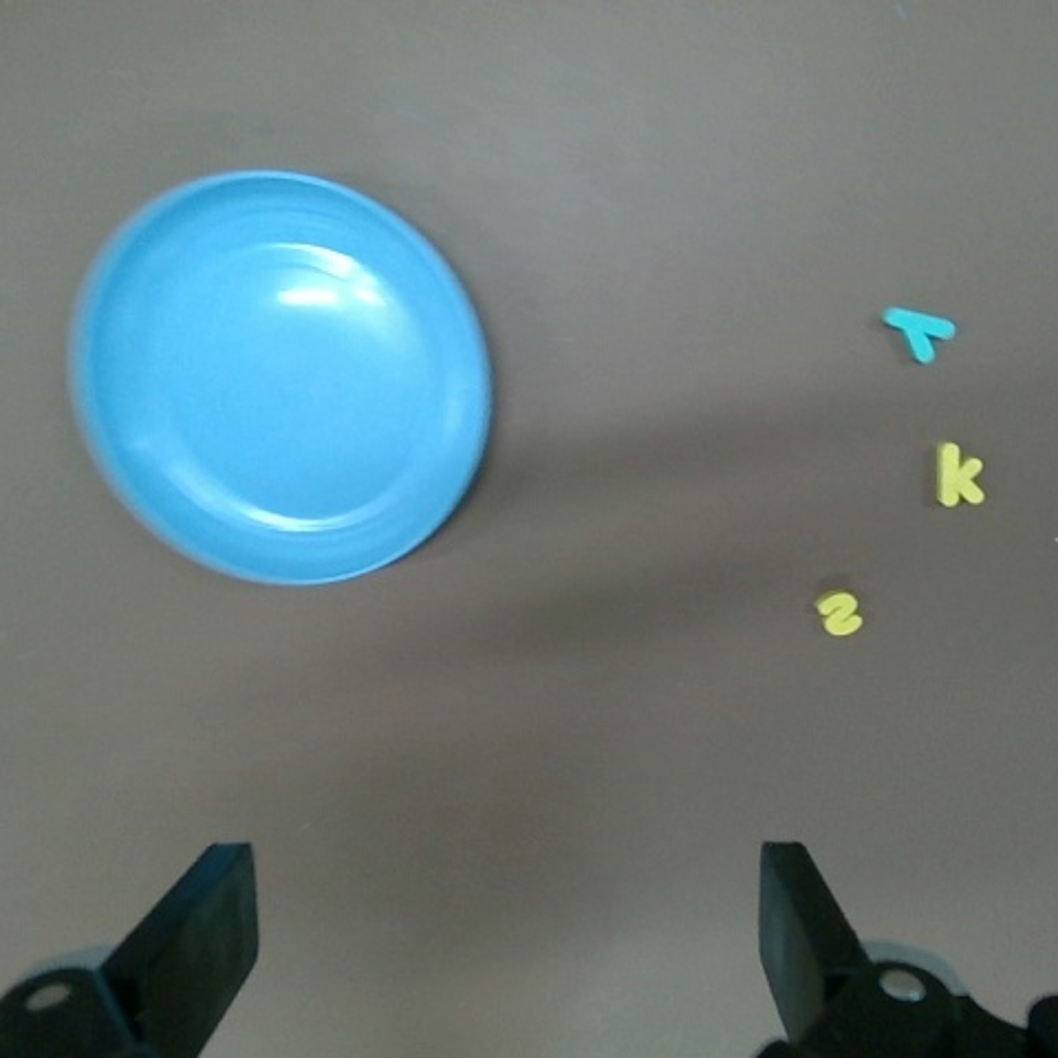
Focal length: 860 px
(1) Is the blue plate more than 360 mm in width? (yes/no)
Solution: no
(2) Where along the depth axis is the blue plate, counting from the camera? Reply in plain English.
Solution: In this image, the depth of the blue plate is roughly 427 mm.
